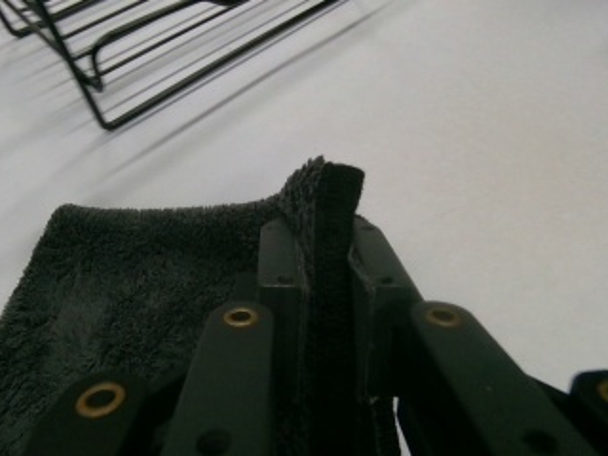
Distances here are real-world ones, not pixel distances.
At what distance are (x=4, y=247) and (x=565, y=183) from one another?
269 millimetres

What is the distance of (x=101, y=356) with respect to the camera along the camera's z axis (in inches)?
5.25

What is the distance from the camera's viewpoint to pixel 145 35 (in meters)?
0.250

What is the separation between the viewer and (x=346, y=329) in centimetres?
8.7

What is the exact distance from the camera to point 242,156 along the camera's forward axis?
0.208m

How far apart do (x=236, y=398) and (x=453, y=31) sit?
289mm

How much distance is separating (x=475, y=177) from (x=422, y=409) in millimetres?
169

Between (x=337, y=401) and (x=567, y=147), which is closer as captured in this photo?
(x=337, y=401)

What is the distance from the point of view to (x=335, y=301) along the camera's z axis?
90mm

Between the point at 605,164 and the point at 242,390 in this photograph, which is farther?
the point at 605,164

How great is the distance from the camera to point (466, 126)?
0.759 ft

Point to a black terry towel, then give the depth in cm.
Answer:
(120, 285), 15.9 cm

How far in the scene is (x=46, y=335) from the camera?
13.4cm

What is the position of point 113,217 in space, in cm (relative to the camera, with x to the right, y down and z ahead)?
(-8.3, -0.4, 17.2)

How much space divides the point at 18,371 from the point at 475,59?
0.283m

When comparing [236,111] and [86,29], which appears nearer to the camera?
[236,111]

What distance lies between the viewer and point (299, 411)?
0.081m

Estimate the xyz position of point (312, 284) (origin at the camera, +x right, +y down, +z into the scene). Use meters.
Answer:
(0.002, 0.012, 0.091)
